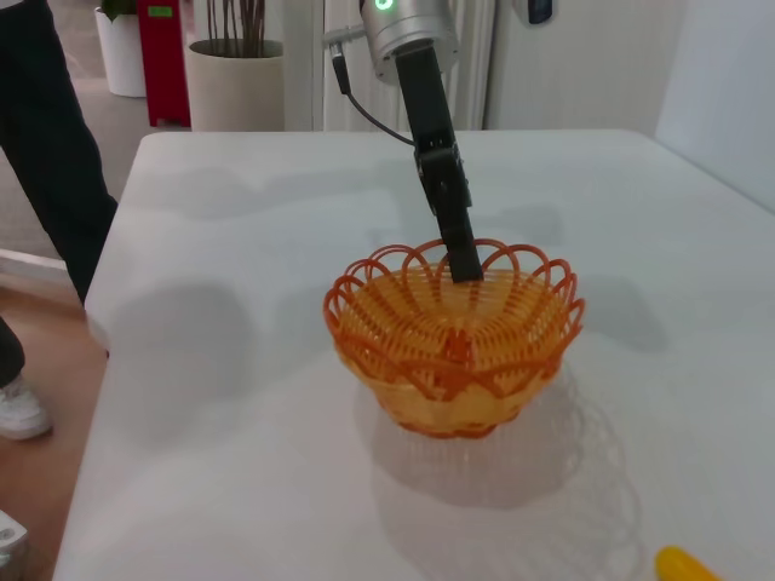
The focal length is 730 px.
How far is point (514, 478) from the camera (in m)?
0.358
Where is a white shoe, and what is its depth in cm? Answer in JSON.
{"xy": [22, 408], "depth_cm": 150.6}
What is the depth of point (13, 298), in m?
2.015
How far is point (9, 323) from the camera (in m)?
1.900
